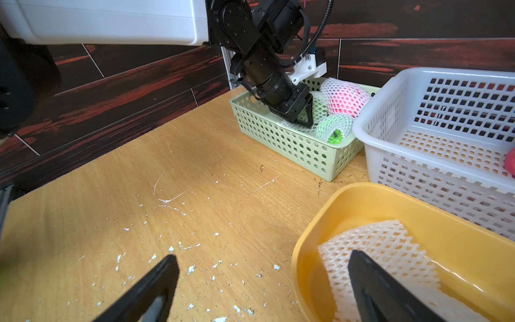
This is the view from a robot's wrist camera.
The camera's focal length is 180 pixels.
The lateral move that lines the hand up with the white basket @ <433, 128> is 13 in to the right.
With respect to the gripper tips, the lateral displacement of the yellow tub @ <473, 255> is 9 in to the right.
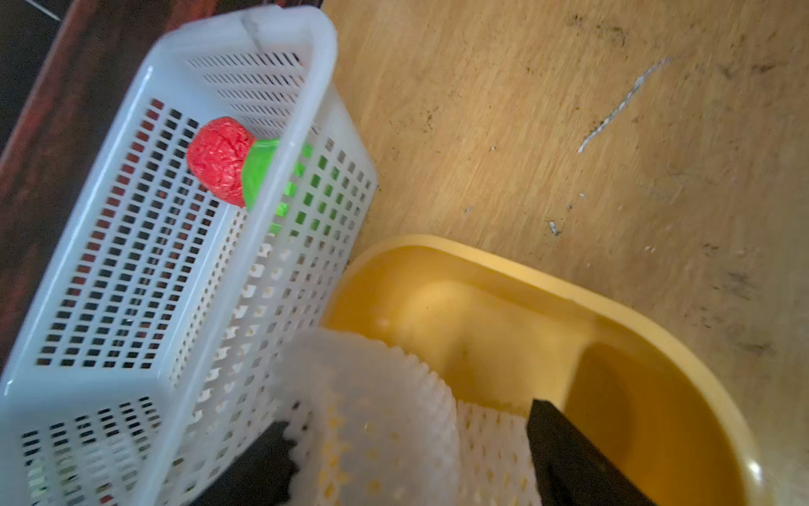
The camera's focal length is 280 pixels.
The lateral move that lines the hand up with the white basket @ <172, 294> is 10 in to the left.
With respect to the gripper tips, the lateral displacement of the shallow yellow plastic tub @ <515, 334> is 2 in to the right.
